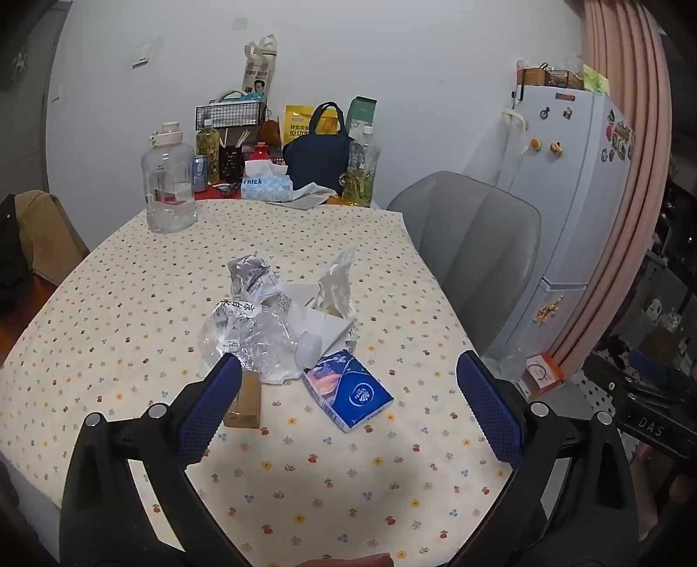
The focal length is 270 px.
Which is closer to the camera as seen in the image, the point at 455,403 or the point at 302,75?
the point at 455,403

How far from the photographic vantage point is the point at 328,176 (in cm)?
75.4

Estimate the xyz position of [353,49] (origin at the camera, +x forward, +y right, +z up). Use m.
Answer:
(0.789, 0.021, 0.932)

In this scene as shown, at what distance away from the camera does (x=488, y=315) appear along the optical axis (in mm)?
569

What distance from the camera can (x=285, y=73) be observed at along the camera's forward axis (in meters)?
0.81

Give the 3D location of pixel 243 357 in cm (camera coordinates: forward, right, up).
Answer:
(22.0, -9.4, -7.0)

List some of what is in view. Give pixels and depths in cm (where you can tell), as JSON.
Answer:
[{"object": "crumpled printed paper wrapper", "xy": [253, 275], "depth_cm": 29.3}, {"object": "blue tissue packet", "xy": [349, 393], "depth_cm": 21.9}, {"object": "flower-dotted cream cloth", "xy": [131, 305], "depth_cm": 27.5}, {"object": "torn white paper carton", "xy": [318, 319], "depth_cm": 25.4}, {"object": "translucent plastic wrapper", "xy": [338, 284], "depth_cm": 29.4}, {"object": "crumpled clear plastic bag", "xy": [244, 340]}]

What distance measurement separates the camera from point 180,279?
34.1 cm

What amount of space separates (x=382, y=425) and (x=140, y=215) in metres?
0.70

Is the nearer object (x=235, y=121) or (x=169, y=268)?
(x=169, y=268)

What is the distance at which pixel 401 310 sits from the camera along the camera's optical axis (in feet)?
1.20

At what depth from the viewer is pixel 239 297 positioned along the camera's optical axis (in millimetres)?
323

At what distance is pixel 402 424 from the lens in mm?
216

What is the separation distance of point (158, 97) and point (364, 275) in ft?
3.92

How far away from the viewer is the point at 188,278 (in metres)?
0.35

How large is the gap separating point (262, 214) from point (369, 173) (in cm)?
31.2

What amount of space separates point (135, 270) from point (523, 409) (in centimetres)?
49.4

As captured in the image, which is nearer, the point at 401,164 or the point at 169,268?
the point at 169,268
